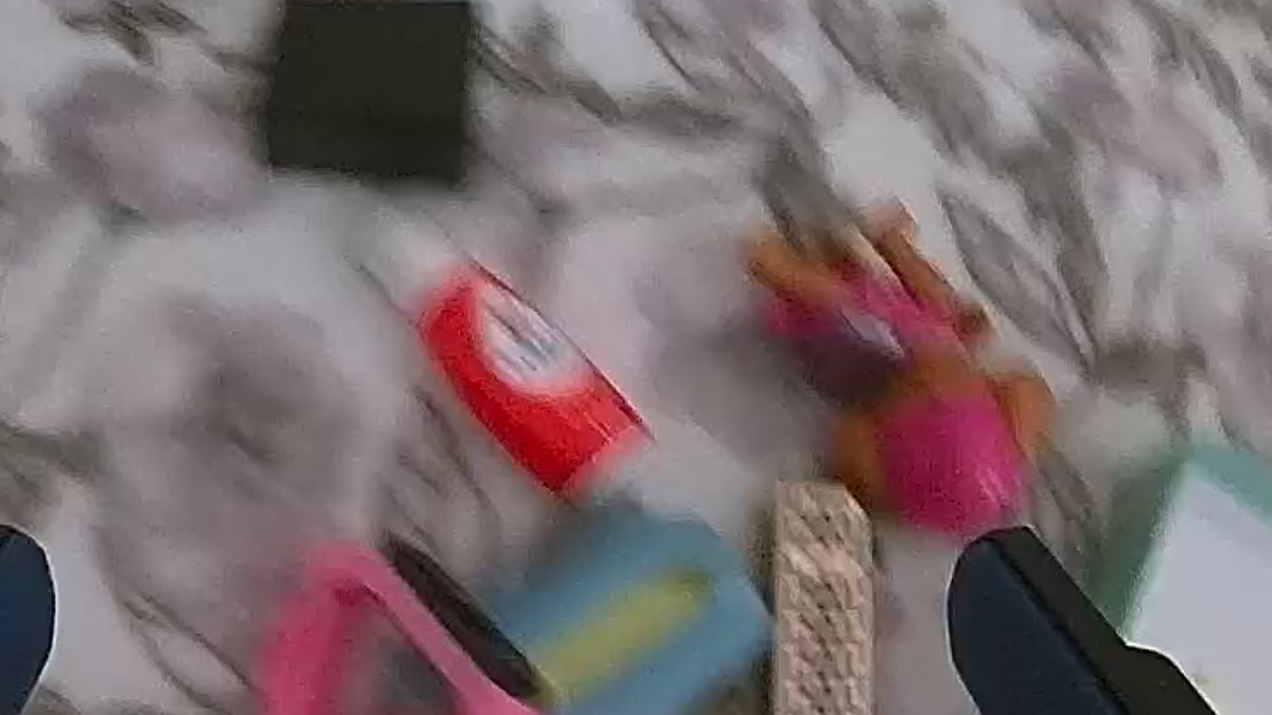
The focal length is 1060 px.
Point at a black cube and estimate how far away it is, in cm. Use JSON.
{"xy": [372, 83], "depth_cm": 23.6}
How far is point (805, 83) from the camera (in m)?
0.285
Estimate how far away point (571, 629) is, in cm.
19.4
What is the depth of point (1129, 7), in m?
0.324
